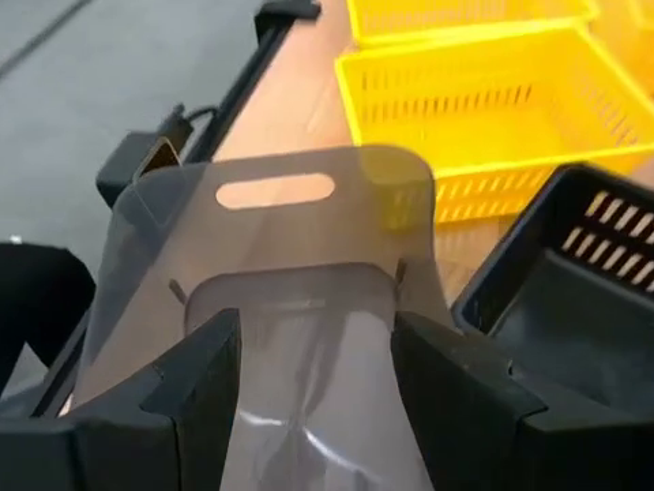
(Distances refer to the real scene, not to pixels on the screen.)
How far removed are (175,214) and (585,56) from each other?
25.5 centimetres

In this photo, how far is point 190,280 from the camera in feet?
0.837

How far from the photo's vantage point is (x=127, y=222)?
212 mm

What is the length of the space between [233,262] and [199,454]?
7.65 inches

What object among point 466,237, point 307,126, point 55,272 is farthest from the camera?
point 55,272

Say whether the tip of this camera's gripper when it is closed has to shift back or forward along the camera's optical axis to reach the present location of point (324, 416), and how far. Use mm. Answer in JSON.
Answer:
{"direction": "forward", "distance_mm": 102}

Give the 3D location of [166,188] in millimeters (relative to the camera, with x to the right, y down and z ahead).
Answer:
(-79, -28, 210)

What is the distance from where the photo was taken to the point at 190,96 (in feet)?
4.841

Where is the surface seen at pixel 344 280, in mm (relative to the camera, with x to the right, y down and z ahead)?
(9, 20, 254)

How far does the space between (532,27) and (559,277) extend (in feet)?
0.513

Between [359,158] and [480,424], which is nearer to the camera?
[480,424]

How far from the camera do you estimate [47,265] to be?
588 millimetres

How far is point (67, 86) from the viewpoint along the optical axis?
5.113 ft

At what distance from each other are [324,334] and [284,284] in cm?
3.9

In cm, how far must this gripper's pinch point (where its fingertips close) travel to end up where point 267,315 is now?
13.9

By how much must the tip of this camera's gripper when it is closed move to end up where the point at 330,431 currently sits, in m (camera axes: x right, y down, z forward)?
(0.002, 0.068, 0.099)

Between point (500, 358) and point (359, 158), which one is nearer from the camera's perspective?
point (500, 358)

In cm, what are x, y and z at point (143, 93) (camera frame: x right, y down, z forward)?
(-64.8, -53.7, 150.2)

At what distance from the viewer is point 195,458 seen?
0.064 meters

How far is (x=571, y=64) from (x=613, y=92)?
0.040 m

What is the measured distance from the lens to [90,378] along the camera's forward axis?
0.211 m

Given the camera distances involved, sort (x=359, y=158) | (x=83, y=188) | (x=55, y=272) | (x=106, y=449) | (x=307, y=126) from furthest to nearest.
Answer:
(x=83, y=188), (x=55, y=272), (x=307, y=126), (x=359, y=158), (x=106, y=449)

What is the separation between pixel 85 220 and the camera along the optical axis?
1176 millimetres

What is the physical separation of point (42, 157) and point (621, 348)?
1575mm

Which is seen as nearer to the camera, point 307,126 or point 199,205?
point 199,205

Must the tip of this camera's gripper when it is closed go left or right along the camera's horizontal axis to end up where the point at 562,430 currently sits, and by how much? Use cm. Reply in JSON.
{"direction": "right", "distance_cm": 2.9}

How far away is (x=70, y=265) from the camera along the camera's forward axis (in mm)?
609
